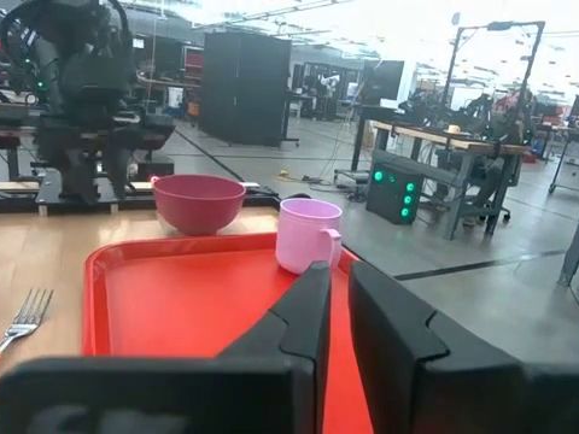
Would the pale pink mug be close enough for the gripper if its fingertips can move just 80cm?
Yes
Say the gripper slides left. Does it end up farther from the tray at (x=162, y=309)?
No
Up or down in the image: which way must the tray at (x=162, y=309) move to reach the pale pink mug?
Up
Does a 20cm forward stroke of the gripper leave the fingertips short of the tray at (x=162, y=309)?
Yes
